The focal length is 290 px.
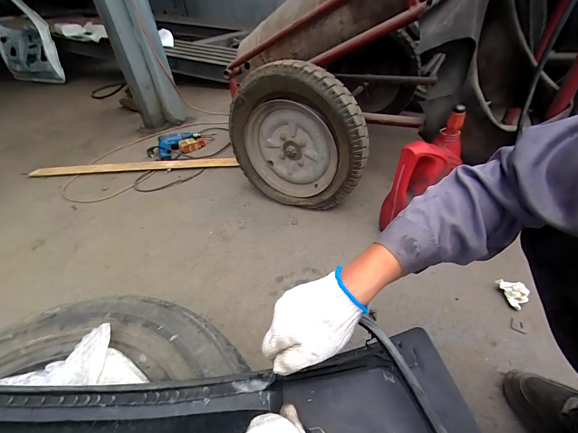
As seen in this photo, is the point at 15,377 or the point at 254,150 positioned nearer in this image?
the point at 15,377

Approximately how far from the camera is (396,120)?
962 millimetres

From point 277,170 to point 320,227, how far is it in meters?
0.259

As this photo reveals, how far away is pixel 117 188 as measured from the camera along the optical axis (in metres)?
1.225

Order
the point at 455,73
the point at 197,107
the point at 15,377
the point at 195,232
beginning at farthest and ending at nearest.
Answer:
the point at 197,107 > the point at 195,232 > the point at 455,73 > the point at 15,377

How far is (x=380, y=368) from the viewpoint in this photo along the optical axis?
326 millimetres

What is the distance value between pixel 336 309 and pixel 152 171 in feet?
4.088

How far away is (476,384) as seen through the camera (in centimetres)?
53.2

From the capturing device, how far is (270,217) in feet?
3.275

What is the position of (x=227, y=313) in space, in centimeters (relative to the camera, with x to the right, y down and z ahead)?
(-14.7, 23.5, 69.1)

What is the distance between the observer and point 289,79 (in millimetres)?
782

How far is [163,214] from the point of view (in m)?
1.047

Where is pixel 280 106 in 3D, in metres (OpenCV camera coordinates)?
(-0.026, -0.328, 0.857)

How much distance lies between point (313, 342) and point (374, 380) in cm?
9.8

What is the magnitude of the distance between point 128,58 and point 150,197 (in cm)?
91.9

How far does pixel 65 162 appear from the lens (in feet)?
4.964

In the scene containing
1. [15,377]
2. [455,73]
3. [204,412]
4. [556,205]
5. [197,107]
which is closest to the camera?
[556,205]

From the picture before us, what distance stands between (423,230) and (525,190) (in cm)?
9.6

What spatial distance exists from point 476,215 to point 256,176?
32.16 inches

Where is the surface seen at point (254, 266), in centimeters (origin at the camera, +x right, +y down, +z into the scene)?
(-9.9, 14.4, 82.4)

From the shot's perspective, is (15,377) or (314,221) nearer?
(15,377)

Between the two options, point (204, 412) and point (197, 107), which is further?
point (197, 107)

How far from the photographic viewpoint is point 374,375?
0.323 meters
